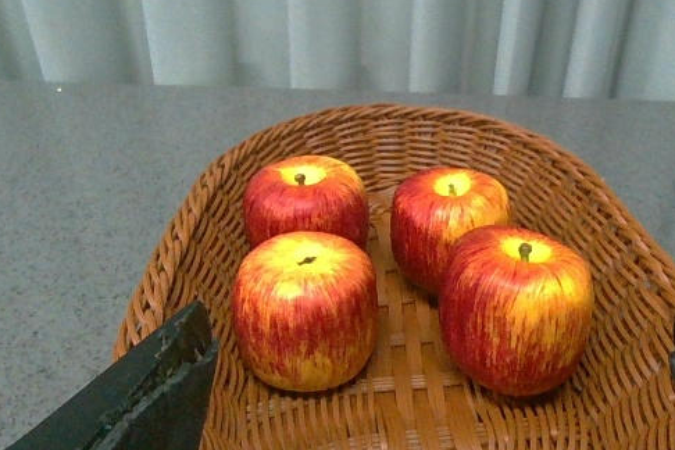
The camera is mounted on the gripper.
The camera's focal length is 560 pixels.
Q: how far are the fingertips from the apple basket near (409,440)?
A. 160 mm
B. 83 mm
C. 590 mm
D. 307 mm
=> A
